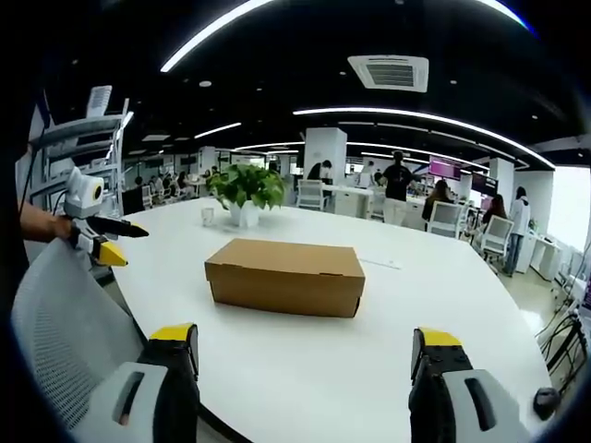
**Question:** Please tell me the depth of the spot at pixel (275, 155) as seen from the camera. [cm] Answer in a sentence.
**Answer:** The depth is 579.6 cm.

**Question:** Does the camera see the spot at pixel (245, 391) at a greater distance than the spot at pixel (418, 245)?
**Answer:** No

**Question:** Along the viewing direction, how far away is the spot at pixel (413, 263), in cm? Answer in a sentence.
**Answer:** Its depth is about 59.6 cm.

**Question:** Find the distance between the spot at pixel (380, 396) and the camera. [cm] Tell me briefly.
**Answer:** Looks like 18.3 cm.

